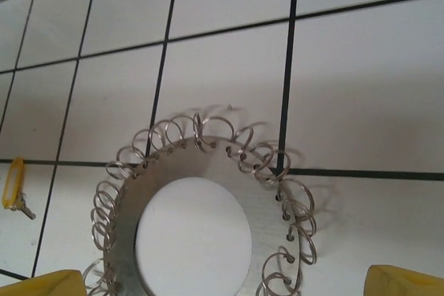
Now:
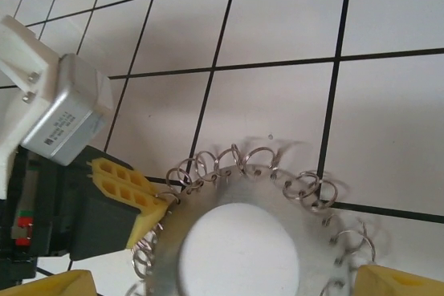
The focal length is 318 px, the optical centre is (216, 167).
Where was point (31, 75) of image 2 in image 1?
moved
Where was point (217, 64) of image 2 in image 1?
[170, 35]
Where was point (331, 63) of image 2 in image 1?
[287, 24]
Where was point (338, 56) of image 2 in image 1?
[293, 15]
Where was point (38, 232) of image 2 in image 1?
moved
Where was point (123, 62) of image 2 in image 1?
[72, 42]
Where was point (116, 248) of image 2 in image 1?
moved
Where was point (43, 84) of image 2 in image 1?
moved
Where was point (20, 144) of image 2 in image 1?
moved
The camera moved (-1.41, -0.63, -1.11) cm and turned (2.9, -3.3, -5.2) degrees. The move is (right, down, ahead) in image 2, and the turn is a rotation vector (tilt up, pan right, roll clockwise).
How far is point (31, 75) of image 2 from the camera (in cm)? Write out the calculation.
Match in image 1: it moved, so can't triangulate
Estimated depth ≈ 14.9 cm
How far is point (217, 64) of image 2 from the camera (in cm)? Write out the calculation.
Match in image 1: (170, 35)
Lens distortion: small
Corrected for the turn = (170, 35) rotated by (-2.9, 3.3, 5.2) degrees = (200, 51)
Shift in x = 200 − 217 = -17 px
Pixels from centre = 200 − 216 = -16 px
Depth = (focal length × move right − pixels from centre × move ahead) / shift = (318 × (-1.41) − (-16) × (-1.11)) / (-17) = (-448.38 − 17.76) / (-17) = -466.14 / (-17) = 27.4 cm
